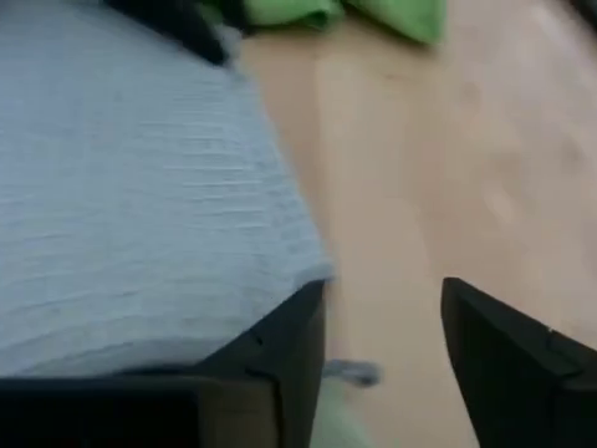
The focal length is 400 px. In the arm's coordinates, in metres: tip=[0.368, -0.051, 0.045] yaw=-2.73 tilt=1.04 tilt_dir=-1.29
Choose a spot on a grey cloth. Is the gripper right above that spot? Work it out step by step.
Grey cloth: at (133, 240)
Going straight down, the gripper lands at: (338, 368)
Gap right in the picture ~ -0.076 m
Gap up in the picture ~ 0.026 m
Picture right, in the arm's axes = (cos(yaw), sin(yaw)) = (cos(-2.73), sin(-2.73)) = (-0.916, -0.400)
Picture up, in the arm's axes = (-sin(yaw), cos(yaw)) = (0.400, -0.916)
Move = gap right * picture right + gap up * picture up = -0.076 * (-0.916, -0.400) + 0.026 * (0.400, -0.916) = (0.080, 0.007) m
Goal = tip + move = (0.368, -0.051) + (0.080, 0.007) = (0.448, -0.044) m
Length of the move = sqrt(0.080**2 + 0.007**2) = 0.080 m
Lined up (within 0.02 m)? 0.080 >= 0.02, so no
